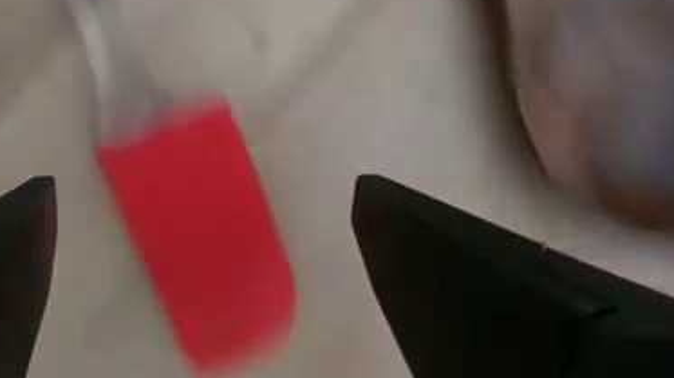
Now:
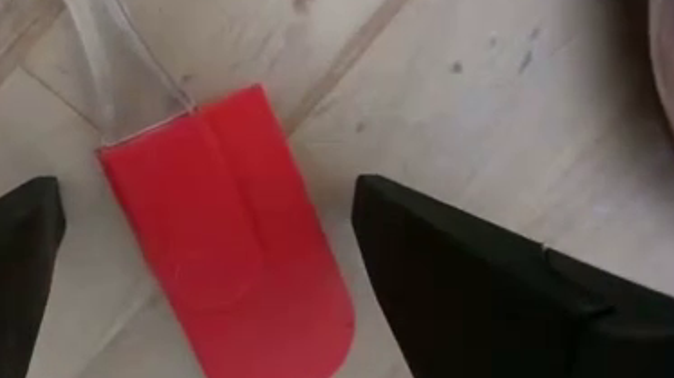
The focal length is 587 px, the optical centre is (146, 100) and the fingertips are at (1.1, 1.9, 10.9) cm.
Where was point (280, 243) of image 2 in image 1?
[241, 221]
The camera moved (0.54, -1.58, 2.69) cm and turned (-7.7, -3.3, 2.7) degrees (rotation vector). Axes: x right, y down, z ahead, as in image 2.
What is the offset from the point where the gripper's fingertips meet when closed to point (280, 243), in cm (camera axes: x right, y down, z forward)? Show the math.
Same point in image 1: (241, 221)
Lens distortion: small
Corrected for the turn = (241, 221) rotated by (7.7, 3.3, -2.7) degrees = (278, 136)
Disparity in y = 136 - 243 = -107 px
Pixels from centre = 136 - 100 = 36 px
Depth = (focal length × move down - pixels from centre × move ahead) / disparity = (587 × (-1.58) - 36 × 2.69) / (-107) = (-927.46 - 96.84) / (-107) = -1024.3 / (-107) = 9.6 cm
Right of the camera = (x - centre x) × depth / focal length = (280 - 146) × 9.6 / 587 = 2.2 cm
Down from the camera = (y - centre y) × depth / focal length = (243 - 100) × 9.6 / 587 = 2.3 cm
From the fingertips = (right, down, depth) - fingertips = (2.2, 2.3, 9.6) - (1.1, 1.9, 10.9) = (1.1, 0.4, -1.3) cm
Would the fingertips close on that exact spot? yes
